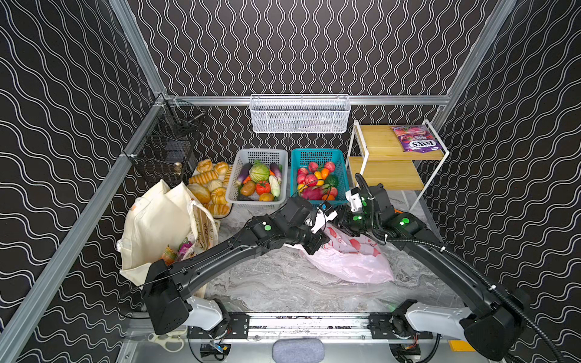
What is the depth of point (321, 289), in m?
0.841
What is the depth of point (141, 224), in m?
0.756
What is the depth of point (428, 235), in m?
0.510
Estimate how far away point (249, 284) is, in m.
0.851
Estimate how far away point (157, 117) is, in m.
0.855
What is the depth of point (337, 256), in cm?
68.4
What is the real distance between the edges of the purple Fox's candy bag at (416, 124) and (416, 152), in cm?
14.0
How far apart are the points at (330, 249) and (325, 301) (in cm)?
23.9
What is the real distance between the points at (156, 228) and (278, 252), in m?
0.453
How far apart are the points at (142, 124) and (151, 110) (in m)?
0.093
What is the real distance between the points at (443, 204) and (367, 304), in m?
0.561
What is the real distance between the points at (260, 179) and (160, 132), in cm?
46.9
